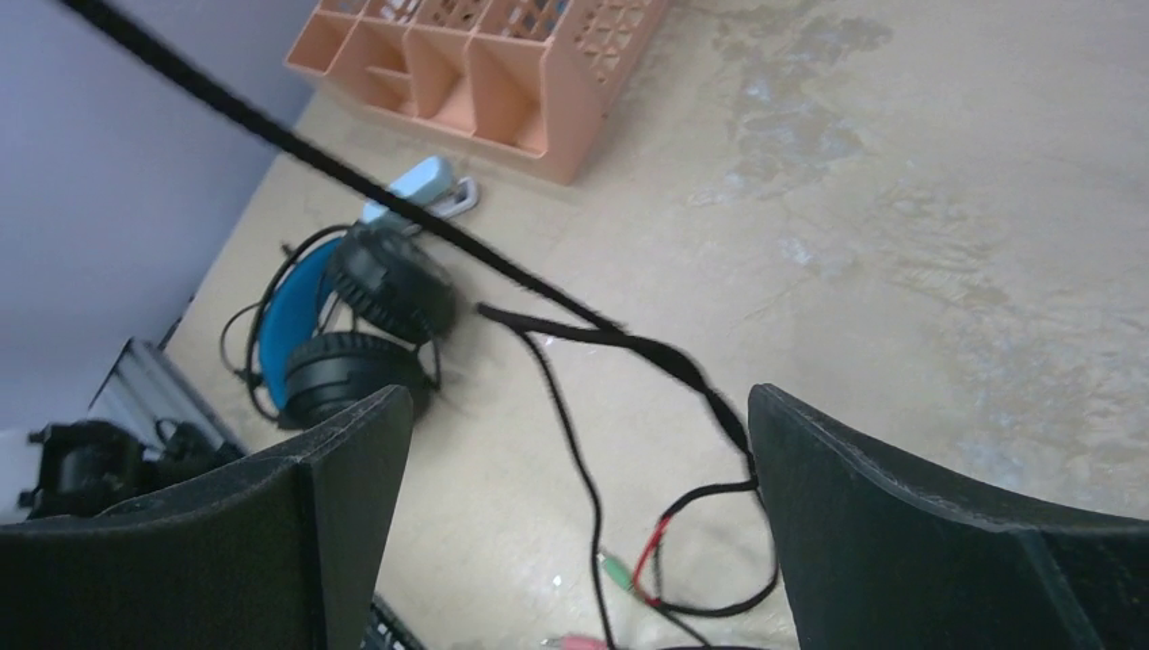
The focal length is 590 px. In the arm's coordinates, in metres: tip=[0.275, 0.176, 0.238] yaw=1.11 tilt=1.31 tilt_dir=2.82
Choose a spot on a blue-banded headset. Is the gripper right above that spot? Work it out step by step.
Blue-banded headset: at (324, 369)
Spot straight below the gripper: (766, 492)
Offset right in the picture ≈ -0.267 m
Offset up in the picture ≈ 0.085 m
Picture right, in the arm's axes = (cos(yaw), sin(yaw)) = (cos(1.11), sin(1.11)) = (0.445, 0.896)
Picture up, in the arm's axes = (-sin(yaw), cos(yaw)) = (-0.896, 0.445)
Move = offset right · picture right + offset up · picture up = -0.267 · (0.445, 0.896) + 0.085 · (-0.896, 0.445) = (-0.195, -0.201) m
Target = tip + move = (0.275, 0.176) + (-0.195, -0.201) = (0.080, -0.025) m
Distance to move = √((-0.195)² + (-0.201)²) = 0.280 m
Lined up (within 0.02 m)? 0.280 ≥ 0.02, so no
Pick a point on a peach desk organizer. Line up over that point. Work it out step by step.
Peach desk organizer: at (488, 73)
Spot straight below the gripper: (766, 492)
Offset right in the picture ≈ -0.168 m
Offset up in the picture ≈ 0.327 m
Picture right, in the arm's axes = (cos(yaw), sin(yaw)) = (cos(1.11), sin(1.11)) = (0.445, 0.896)
Picture up, in the arm's axes = (-sin(yaw), cos(yaw)) = (-0.896, 0.445)
Move = offset right · picture right + offset up · picture up = -0.168 · (0.445, 0.896) + 0.327 · (-0.896, 0.445) = (-0.368, -0.005) m
Target = tip + move = (0.275, 0.176) + (-0.368, -0.005) = (-0.093, 0.171) m
Distance to move = √((-0.368)² + (-0.005)²) = 0.368 m
Already lined up (within 0.02 m)? 0.368 ≥ 0.02, so no
